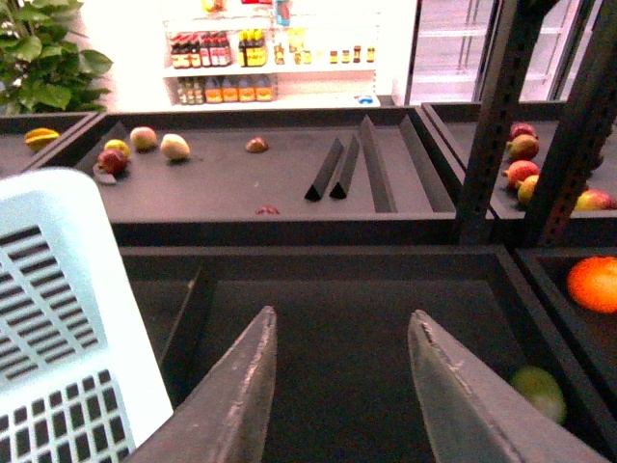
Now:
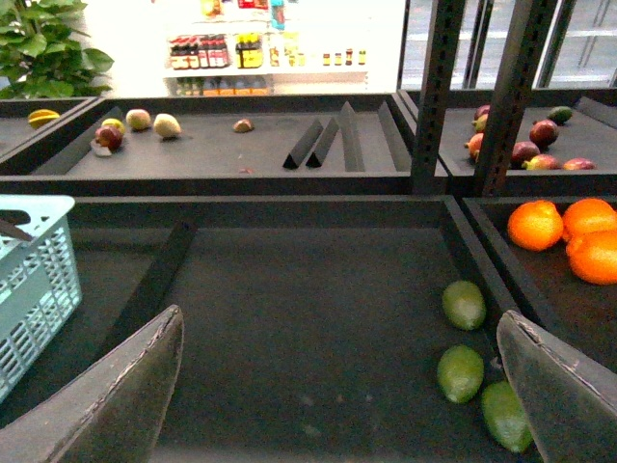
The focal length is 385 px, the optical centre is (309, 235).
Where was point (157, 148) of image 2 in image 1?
[165, 173]
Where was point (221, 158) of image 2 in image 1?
[236, 187]
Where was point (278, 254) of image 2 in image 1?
[311, 317]
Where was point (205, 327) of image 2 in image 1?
hidden
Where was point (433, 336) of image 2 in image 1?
hidden
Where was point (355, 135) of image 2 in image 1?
[380, 158]
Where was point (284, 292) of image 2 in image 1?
[324, 371]
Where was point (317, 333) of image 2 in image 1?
[368, 431]
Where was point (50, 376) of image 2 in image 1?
out of view
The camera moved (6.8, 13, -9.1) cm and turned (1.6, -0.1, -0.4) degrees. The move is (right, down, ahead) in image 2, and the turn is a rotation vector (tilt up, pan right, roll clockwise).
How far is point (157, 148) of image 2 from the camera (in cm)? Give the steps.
Same point in image 1: (165, 173)
Lens distortion: small
With the camera's turn undone = (165, 173) rotated by (-1.6, 0.1, 0.4) degrees = (167, 183)
Disparity in y = 183 - 148 = 35 px
Pixels from centre = 183 - 235 = -52 px
Depth = (focal length * move down - pixels from centre * move ahead) / disparity = (385 * 13 - (-52) * (-9.1)) / 35 = (5005 - 473.2) / 35 = 4531.8 / 35 = 129.5 cm
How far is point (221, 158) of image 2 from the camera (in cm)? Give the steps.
Same point in image 1: (236, 187)
Lens distortion: small
With the camera's turn undone = (236, 187) rotated by (-1.6, 0.1, 0.4) degrees = (237, 197)
Disparity in y = 197 - 158 = 39 px
Pixels from centre = 197 - 235 = -38 px
Depth = (focal length * move down - pixels from centre * move ahead) / disparity = (385 * 13 - (-38) * (-9.1)) / 39 = (5005 - 345.8) / 39 = 4659.2 / 39 = 119.5 cm
